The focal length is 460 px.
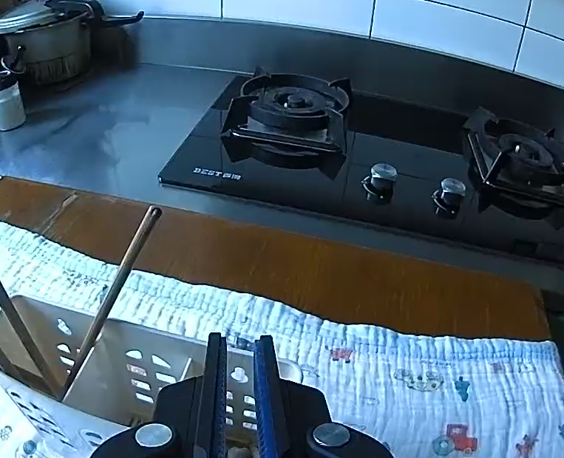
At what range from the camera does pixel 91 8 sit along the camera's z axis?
75.0cm

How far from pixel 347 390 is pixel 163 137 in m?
0.53

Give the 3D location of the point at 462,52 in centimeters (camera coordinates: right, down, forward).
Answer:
(39.2, -37.4, 86.8)

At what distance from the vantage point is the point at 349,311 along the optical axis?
47.0 centimetres

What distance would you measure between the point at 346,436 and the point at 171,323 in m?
0.38

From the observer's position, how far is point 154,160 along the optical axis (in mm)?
680

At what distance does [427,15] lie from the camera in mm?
838

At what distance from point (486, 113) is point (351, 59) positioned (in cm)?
30.6

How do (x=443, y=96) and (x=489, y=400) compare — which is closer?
(x=489, y=400)

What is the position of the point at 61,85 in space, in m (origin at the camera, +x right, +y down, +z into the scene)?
(-0.485, -0.325, 0.896)

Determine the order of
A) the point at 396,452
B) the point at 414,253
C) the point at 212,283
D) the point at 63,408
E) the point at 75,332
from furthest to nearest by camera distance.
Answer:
the point at 414,253, the point at 212,283, the point at 396,452, the point at 75,332, the point at 63,408

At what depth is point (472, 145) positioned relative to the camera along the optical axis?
0.78 m

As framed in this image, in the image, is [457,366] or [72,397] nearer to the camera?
[72,397]

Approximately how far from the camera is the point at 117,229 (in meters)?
0.53

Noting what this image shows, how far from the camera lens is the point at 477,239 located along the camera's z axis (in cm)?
60.4

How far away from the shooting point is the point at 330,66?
929mm

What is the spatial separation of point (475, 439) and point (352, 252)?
0.871ft

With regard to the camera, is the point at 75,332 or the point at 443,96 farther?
the point at 443,96

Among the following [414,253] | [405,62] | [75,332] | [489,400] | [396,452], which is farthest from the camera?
[405,62]

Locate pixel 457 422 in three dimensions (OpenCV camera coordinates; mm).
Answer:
(165, 175, 369)

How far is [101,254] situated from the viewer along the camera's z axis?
49.8 cm

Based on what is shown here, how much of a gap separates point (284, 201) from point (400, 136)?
31.0 centimetres

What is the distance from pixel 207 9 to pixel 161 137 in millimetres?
389
